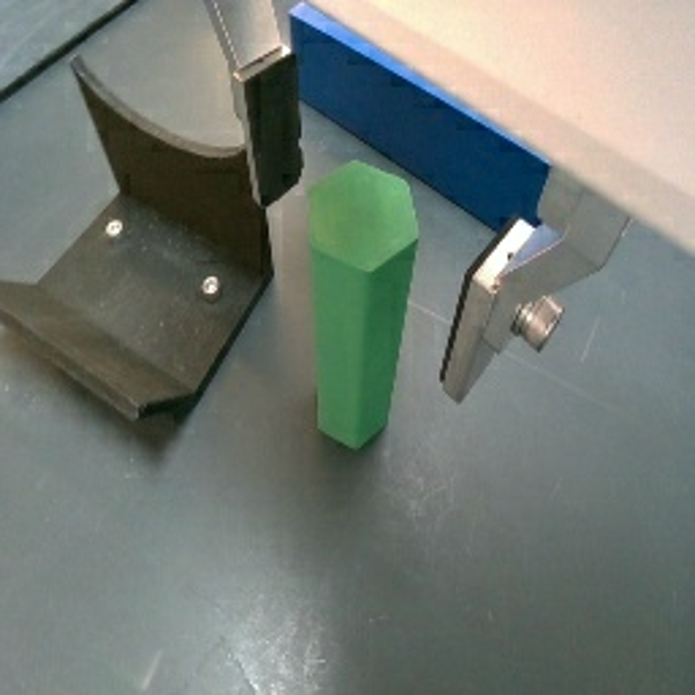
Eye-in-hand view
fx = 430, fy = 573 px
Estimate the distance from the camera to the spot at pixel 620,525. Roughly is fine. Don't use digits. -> Twenty centimetres
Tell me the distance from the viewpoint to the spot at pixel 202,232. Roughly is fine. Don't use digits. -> Twenty-six centimetres
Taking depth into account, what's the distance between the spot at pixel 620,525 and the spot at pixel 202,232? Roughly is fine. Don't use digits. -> Twenty-six centimetres
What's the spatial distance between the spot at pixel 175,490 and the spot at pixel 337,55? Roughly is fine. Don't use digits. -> Twenty-four centimetres
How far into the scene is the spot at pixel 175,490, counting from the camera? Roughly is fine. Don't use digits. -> Twenty centimetres
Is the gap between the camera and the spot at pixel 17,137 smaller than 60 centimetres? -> Yes
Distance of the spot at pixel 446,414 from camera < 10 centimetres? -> No
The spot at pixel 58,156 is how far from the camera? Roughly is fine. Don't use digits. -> Thirty-one centimetres
